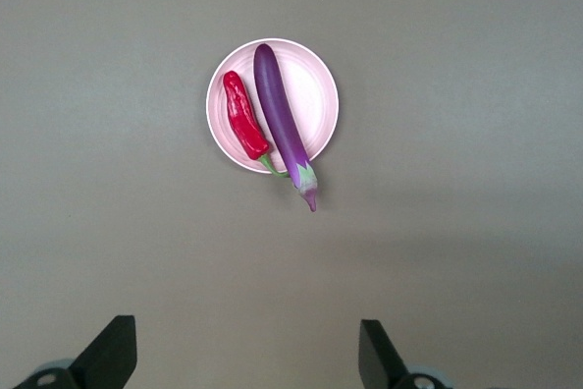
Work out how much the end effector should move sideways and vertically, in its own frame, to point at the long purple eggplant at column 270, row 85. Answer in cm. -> right by 0.7 centimetres, then up by 18.9 centimetres
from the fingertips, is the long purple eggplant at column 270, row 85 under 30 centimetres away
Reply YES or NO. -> NO
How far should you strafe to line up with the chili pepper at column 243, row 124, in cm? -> left by 3.2 centimetres
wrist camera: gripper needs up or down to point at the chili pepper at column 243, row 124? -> up
